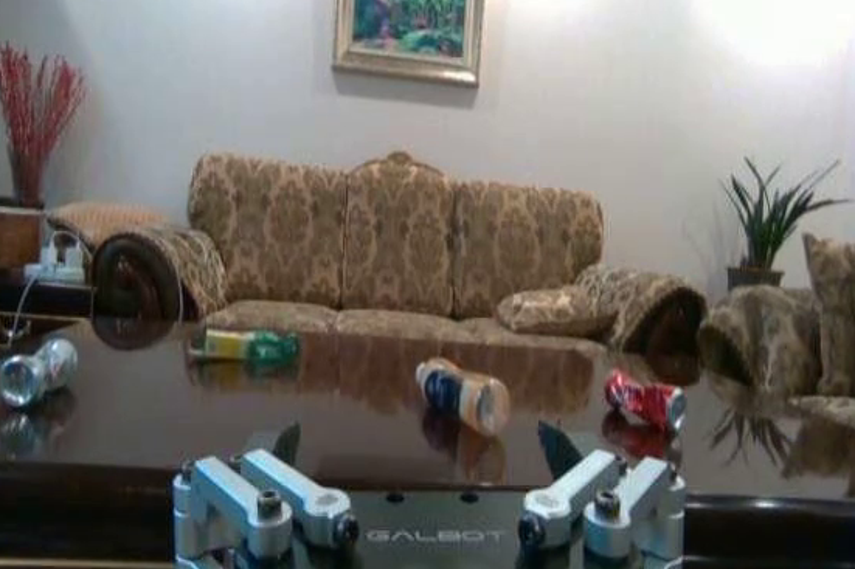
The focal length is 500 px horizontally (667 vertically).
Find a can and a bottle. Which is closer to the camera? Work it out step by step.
Can: at (657, 402), depth ~ 87.1 cm
Bottle: at (474, 397), depth ~ 77.1 cm
Comparison: 77.1 < 87.1
Closer to the camera: bottle
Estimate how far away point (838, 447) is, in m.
0.890
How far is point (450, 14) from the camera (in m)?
2.761
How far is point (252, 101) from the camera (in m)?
2.708
